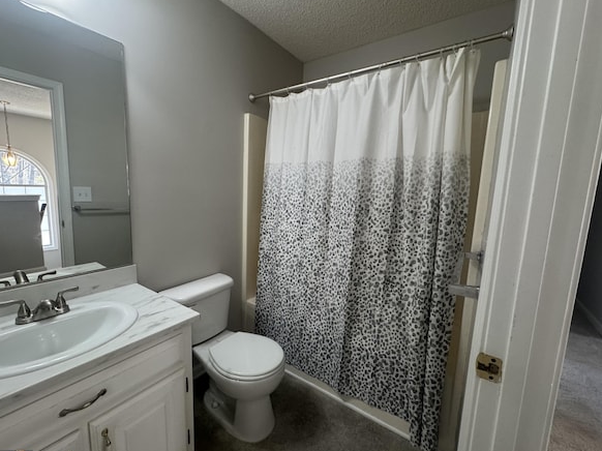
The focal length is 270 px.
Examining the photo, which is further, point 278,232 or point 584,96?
point 278,232

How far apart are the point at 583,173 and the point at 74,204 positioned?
5.42 ft

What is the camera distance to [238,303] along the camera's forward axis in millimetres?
2063

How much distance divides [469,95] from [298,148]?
3.04ft

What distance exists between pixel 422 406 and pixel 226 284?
1.25 metres

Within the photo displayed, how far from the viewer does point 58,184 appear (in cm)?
112

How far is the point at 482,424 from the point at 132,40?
6.29ft

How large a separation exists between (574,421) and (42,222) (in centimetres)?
301

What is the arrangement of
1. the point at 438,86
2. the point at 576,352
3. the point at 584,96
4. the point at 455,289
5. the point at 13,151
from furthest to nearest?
the point at 576,352 > the point at 438,86 > the point at 13,151 > the point at 455,289 > the point at 584,96

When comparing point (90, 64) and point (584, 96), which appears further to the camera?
point (90, 64)

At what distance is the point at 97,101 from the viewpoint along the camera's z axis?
120 cm

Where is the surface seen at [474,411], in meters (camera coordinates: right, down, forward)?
(0.35, 0.37, 0.55)

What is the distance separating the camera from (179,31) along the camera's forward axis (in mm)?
1474

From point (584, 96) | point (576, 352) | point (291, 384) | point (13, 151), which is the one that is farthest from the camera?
point (576, 352)

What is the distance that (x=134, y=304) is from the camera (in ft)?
3.76

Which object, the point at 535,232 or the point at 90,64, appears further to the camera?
the point at 90,64

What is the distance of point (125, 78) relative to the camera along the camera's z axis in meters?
1.28

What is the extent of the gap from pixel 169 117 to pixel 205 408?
1724 millimetres

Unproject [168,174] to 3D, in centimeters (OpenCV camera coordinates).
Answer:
(-76, -29, 149)

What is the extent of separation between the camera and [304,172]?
172 centimetres

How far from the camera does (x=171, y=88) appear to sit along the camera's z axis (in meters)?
1.46

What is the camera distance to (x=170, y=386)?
107 cm

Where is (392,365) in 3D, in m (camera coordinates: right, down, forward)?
(0.49, 0.76, 1.48)
